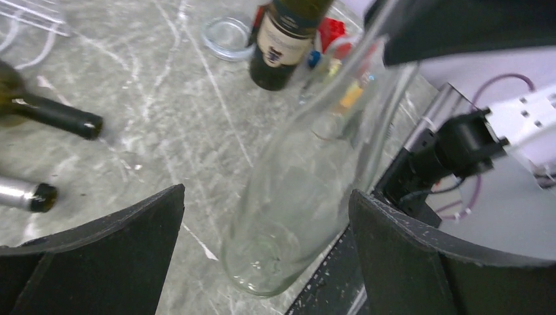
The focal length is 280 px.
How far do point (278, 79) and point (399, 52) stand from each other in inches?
13.59

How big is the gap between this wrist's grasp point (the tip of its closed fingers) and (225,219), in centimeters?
23.0

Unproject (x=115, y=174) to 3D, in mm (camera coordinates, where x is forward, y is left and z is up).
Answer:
(341, 196, -18)

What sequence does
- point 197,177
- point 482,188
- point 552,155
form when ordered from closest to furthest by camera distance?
1. point 197,177
2. point 482,188
3. point 552,155

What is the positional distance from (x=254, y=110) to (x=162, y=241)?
348mm

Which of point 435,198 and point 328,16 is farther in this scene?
point 328,16

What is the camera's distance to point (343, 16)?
64.4cm

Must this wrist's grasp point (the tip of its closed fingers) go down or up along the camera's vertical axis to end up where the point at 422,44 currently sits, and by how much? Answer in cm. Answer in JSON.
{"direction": "up", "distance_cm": 6.6}

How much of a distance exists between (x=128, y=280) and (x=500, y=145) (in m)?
0.430

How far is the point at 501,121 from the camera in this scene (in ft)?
1.174

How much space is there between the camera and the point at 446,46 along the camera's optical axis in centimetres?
11.8

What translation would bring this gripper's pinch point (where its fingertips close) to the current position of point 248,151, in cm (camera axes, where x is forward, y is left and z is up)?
(26.7, 3.7, 2.9)

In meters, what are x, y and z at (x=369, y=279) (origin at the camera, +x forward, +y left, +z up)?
(0.117, -0.038, -0.050)

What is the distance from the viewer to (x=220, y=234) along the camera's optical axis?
0.354 metres

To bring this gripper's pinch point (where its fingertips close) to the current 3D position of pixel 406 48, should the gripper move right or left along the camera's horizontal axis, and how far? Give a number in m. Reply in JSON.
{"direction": "right", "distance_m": 0.061}

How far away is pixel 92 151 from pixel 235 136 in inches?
7.15

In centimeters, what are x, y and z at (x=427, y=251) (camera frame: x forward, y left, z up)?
(7.5, -4.0, -2.5)

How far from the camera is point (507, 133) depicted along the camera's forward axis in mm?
353

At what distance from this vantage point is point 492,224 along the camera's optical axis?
52.1 cm

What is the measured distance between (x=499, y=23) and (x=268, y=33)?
31.5 cm

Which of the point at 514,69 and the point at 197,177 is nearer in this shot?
the point at 197,177

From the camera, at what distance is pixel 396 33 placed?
0.394 ft

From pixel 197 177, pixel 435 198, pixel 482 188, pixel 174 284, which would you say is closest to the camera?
pixel 174 284

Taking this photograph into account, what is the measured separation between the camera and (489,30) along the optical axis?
0.372ft

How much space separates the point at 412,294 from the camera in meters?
0.082

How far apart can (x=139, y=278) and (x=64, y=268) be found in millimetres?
42
